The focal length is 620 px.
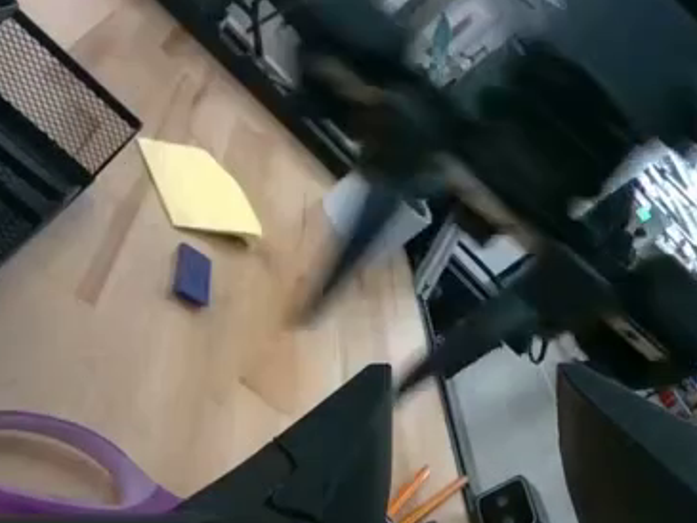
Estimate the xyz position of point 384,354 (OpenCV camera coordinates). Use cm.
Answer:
(3.3, 8.2, 54.5)

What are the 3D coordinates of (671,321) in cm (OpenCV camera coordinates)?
(11.3, 2.1, 20.3)

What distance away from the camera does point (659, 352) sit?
0.212m

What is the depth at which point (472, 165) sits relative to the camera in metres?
0.218

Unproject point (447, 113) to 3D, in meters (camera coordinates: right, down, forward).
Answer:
(0.036, -0.053, 0.219)

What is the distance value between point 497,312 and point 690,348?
0.069 meters

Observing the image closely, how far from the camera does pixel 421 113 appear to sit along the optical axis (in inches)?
8.78

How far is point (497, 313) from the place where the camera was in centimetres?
21.8

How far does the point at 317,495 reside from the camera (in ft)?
0.205

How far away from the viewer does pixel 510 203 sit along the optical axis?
0.217 meters

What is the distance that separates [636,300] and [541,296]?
1.39 inches

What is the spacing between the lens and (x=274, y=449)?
74mm

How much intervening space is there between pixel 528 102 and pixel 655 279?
0.078 meters

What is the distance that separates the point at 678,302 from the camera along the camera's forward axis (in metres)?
0.206

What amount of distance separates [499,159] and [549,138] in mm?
18

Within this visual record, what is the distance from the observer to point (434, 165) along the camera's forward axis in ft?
0.735
